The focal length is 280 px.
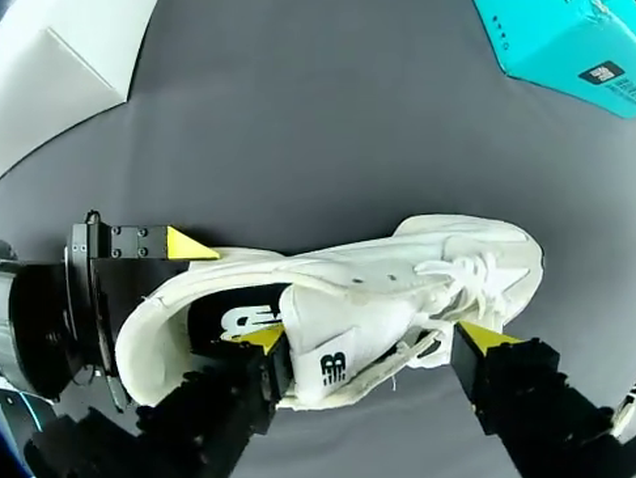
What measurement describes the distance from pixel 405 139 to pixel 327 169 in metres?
0.070

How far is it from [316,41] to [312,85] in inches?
1.99

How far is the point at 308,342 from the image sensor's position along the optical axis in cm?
10.2

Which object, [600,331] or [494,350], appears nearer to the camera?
[494,350]

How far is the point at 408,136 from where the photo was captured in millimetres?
208

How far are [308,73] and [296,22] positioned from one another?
0.213 ft

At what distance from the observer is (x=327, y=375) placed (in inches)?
4.28

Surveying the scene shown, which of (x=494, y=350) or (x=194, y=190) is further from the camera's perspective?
(x=194, y=190)

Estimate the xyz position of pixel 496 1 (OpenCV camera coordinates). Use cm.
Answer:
(18.3, -27.1, 17.2)

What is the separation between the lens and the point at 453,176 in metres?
0.211

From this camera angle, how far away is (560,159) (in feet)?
0.716

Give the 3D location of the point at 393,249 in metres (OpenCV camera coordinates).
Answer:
(0.037, 0.005, 0.134)

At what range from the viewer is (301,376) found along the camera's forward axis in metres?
0.105

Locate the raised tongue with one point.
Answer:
[338,354]

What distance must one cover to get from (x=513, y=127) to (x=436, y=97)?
9.5 centimetres

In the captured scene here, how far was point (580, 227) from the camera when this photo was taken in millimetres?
222

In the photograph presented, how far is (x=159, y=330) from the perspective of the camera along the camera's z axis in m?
0.116

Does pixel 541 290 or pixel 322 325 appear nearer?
pixel 322 325
